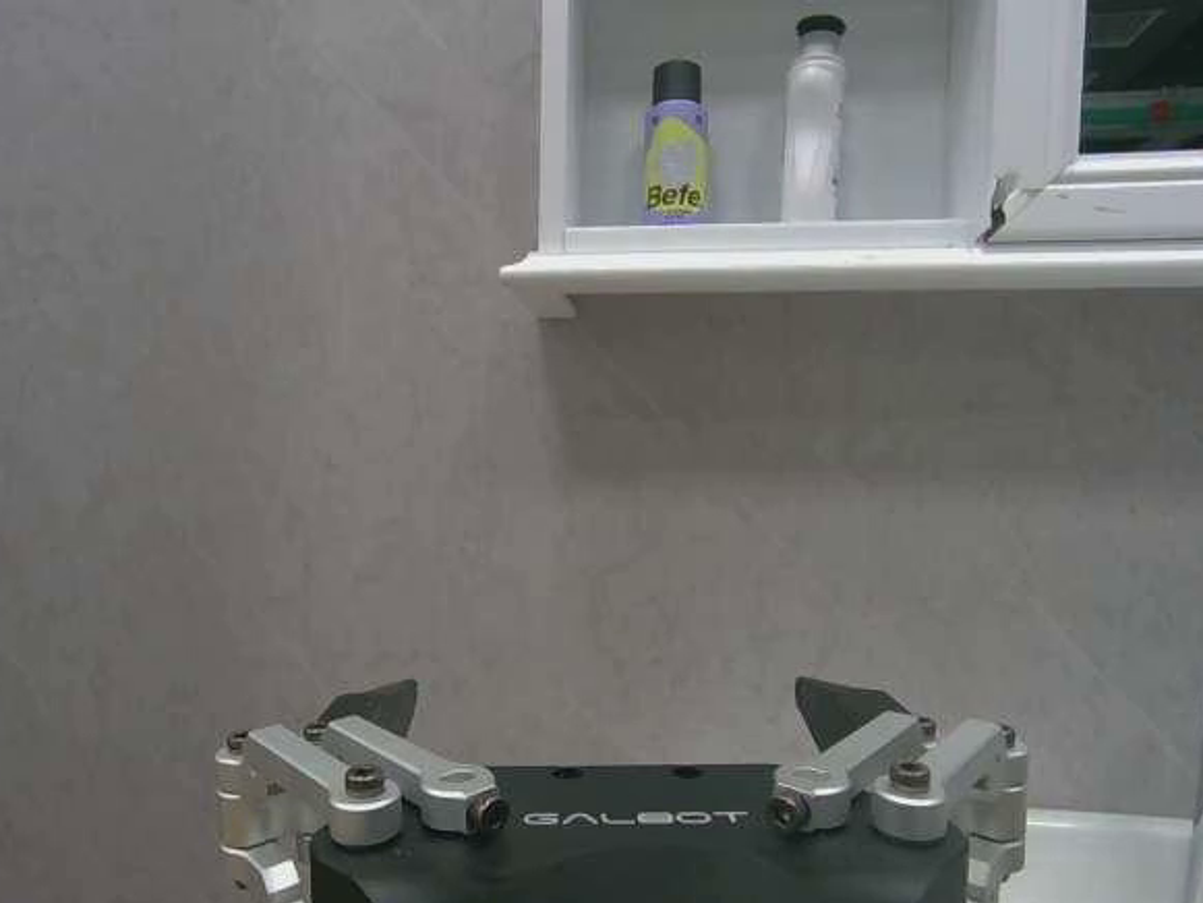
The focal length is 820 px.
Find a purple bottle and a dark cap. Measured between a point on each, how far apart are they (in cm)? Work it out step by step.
Purple bottle: at (676, 119), depth ≈ 54.7 cm
Dark cap: at (676, 77), depth ≈ 55.1 cm
Difference in the image plane ≈ 3.0 cm
Depth difference = 55.1 - 54.7 = 0.4 cm
Total distance = sqrt(difference in the image plane^2 + depth difference^2) = sqrt(3.0^2 + 0.4^2) = 3.0 cm
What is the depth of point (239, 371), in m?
0.675
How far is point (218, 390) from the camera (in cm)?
67.8
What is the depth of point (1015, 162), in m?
0.473
